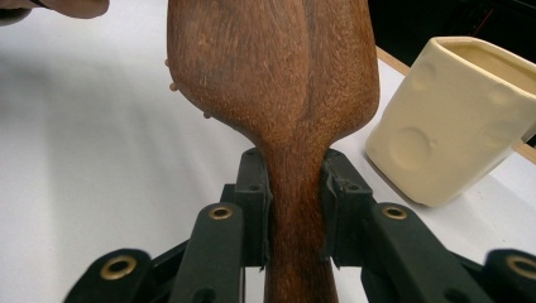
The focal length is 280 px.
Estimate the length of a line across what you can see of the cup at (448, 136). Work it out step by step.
Actual size ≈ 13.5 cm
Edges: (410, 199), (503, 50)
Apparent size = √((503 − 410)² + (199 − 50)²) = 176 px
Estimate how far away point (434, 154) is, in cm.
19.2
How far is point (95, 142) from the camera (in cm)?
19.8
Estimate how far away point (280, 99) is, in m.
0.089
